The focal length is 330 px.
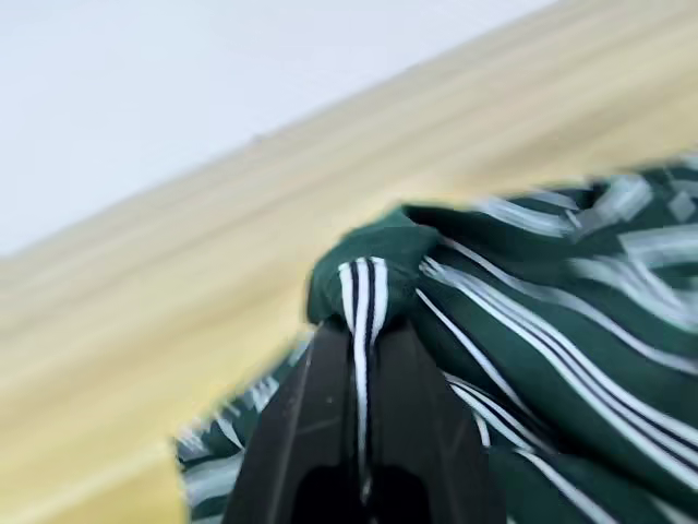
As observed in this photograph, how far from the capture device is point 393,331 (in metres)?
0.074

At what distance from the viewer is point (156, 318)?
27.0 cm

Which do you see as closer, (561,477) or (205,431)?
(561,477)

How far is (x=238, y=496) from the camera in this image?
0.168ft

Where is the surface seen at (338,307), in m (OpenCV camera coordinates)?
(-0.004, 0.006, 0.078)

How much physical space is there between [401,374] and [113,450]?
0.616 ft

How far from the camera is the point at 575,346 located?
0.403 feet

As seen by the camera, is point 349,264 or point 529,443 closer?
point 349,264

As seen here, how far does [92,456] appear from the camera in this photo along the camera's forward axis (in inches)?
6.91

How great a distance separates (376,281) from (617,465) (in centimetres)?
9.6

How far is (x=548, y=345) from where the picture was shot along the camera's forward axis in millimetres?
124

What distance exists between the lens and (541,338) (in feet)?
0.416

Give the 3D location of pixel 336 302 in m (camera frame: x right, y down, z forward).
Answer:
(-0.004, 0.005, 0.079)

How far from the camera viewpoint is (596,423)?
0.107 metres

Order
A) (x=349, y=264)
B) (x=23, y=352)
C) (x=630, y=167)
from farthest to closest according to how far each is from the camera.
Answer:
(x=23, y=352) > (x=630, y=167) > (x=349, y=264)

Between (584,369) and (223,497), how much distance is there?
140mm

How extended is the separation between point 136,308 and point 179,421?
0.168 m

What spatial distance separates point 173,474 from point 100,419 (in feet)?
0.270

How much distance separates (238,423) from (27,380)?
24.5 centimetres

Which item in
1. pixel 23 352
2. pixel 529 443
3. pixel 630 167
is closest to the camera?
pixel 529 443

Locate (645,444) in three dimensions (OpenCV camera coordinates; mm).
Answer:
(88, 49, 99)

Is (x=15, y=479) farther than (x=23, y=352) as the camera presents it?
No

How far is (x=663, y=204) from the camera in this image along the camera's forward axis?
0.162m
